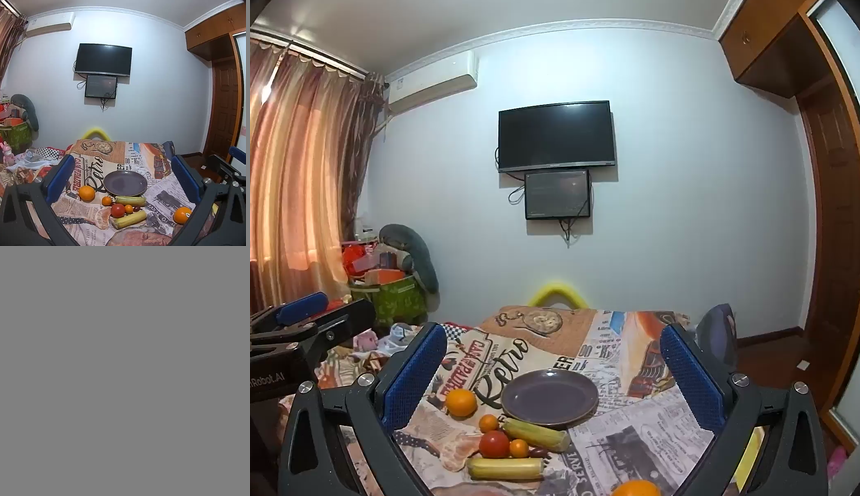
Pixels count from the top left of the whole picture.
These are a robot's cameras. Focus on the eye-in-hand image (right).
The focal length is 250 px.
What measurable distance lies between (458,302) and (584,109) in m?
1.585

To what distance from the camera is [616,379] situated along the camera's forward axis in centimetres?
50.5

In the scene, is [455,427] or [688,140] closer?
[455,427]

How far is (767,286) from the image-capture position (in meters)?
1.379

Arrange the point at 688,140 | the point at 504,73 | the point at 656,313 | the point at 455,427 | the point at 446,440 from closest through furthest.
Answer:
the point at 446,440 → the point at 455,427 → the point at 656,313 → the point at 688,140 → the point at 504,73

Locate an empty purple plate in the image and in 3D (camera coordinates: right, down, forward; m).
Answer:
(549, 398), at (-0.011, 0.305, 0.452)

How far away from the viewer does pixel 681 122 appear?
1.395 m

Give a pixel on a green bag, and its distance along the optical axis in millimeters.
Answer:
[396, 299], 1416 millimeters

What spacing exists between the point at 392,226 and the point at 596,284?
153.8cm

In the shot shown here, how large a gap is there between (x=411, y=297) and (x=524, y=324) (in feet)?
3.971

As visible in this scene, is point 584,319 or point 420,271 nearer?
point 584,319

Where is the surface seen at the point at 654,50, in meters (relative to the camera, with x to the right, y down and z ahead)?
(0.743, -1.470, 1.352)

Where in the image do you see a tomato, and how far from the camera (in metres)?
[493,444], 0.288 metres

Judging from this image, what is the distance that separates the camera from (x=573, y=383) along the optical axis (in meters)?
0.496

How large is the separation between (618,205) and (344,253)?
195.3cm

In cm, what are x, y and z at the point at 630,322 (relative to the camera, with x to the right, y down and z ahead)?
(23.8, 23.7, 75.4)

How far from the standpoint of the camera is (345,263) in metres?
1.336

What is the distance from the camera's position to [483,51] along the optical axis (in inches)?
60.89

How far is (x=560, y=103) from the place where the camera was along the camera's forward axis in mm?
1445

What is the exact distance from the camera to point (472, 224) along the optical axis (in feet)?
5.468
